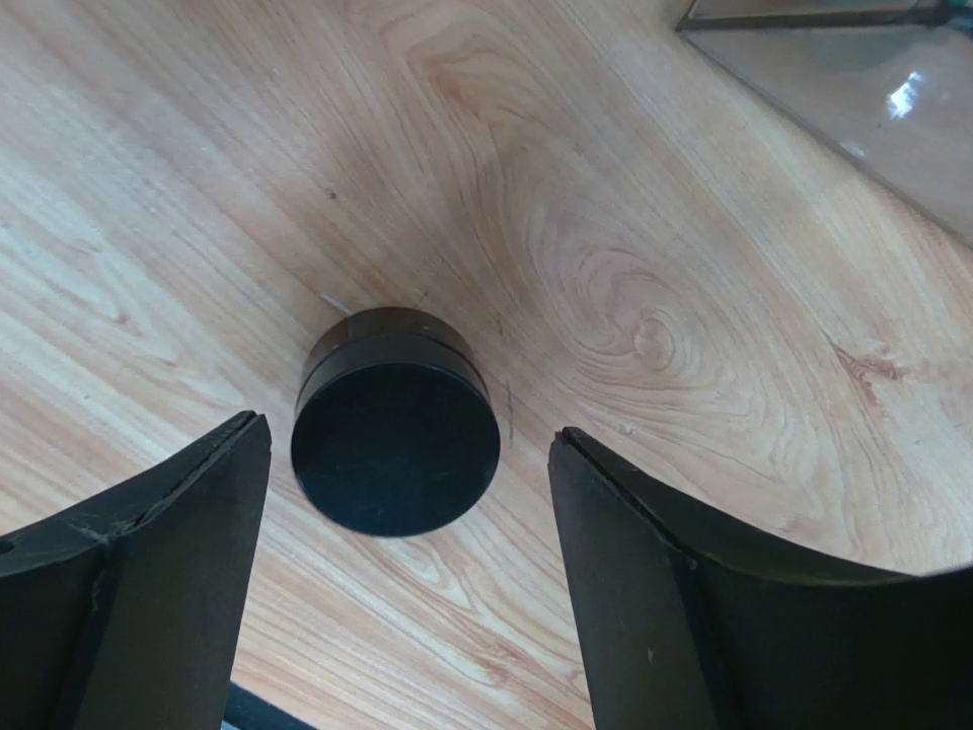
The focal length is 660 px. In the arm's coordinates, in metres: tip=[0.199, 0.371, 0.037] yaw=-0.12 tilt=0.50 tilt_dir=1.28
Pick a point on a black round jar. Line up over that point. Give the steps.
Black round jar: at (393, 434)
Going straight down, the gripper lands at: (409, 437)
Error right in the picture ~ -0.004 m
Error up in the picture ~ 0.008 m
Picture right, in the arm's axes = (cos(yaw), sin(yaw)) = (cos(-0.12), sin(-0.12)) = (0.993, -0.120)
Picture up, in the arm's axes = (-sin(yaw), cos(yaw)) = (0.120, 0.993)
Move = error right * picture right + error up * picture up = -0.004 * (0.993, -0.120) + 0.008 * (0.120, 0.993) = (-0.003, 0.008) m
Target = tip + move = (0.199, 0.371) + (-0.003, 0.008) = (0.196, 0.379) m
Distance to move = sqrt((-0.003)**2 + 0.008**2) = 0.009 m
Lined up before the move (within 0.02 m)? 0.009 < 0.02, so yes
